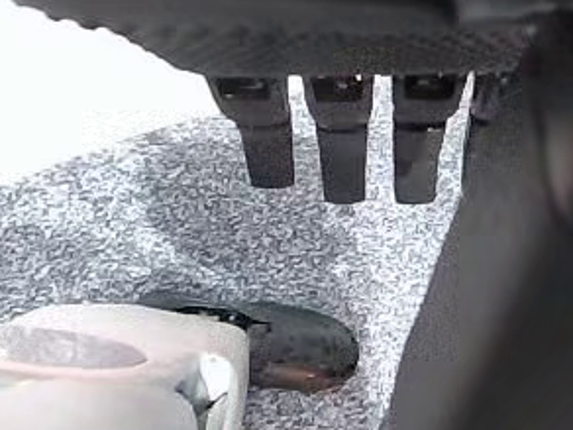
Operator: Give me the depth of the point at (193,160).
Robot: Approximately 497 millimeters
Operator: Find how much deeper the point at (240,248) is than the point at (267,6) in this image.
Robot: Approximately 429 millimeters
Operator: Estimate the camera's range to the point at (556,399).
Robot: Approximately 58 millimeters
Operator: What's the depth of the point at (8,167) in this frame?
Robot: Approximately 485 millimeters
